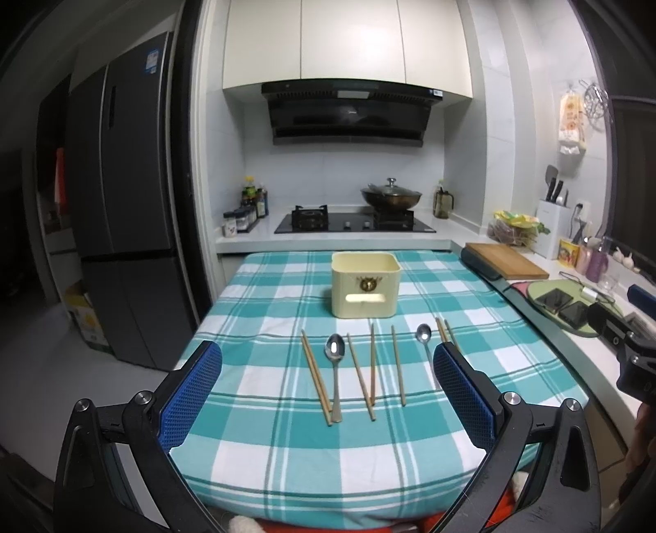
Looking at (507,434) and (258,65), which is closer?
(507,434)

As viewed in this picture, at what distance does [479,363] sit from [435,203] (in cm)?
128.5

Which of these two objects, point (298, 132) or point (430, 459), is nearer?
point (430, 459)

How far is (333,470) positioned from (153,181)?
1123mm

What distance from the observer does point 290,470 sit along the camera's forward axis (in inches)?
10.13

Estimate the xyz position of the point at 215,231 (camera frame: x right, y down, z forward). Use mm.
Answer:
(-475, -173, 1005)

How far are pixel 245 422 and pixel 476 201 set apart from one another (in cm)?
132.3

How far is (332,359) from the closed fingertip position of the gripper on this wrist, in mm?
364

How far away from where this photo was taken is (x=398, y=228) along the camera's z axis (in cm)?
114.7

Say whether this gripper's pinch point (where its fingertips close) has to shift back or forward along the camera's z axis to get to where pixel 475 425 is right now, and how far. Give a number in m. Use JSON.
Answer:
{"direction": "back", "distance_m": 0.065}

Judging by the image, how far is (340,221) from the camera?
1272mm

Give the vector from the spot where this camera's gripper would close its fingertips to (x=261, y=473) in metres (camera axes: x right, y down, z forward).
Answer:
(-0.085, 0.233, 0.119)

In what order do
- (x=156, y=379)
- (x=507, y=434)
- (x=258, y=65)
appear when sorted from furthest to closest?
(x=156, y=379) > (x=258, y=65) > (x=507, y=434)

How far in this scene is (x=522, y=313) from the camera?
0.559m

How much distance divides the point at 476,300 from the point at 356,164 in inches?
43.03

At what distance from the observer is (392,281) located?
0.559m

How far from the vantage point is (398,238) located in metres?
1.021

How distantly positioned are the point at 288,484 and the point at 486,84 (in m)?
1.528

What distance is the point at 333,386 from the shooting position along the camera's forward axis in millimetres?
409

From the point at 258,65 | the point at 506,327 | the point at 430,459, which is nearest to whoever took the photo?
the point at 430,459

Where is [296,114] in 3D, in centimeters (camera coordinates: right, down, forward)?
(-15.3, -82.6, 114.3)

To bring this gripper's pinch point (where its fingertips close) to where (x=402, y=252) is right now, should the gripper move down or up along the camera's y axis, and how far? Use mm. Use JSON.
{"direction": "up", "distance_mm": 114}

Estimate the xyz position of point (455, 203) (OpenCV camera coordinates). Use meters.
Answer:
(0.765, -0.403, 1.321)

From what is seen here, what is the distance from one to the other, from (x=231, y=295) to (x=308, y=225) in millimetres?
604

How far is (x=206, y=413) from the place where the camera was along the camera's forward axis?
336 mm

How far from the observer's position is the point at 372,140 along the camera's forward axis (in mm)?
1357

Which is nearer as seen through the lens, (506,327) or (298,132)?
(506,327)
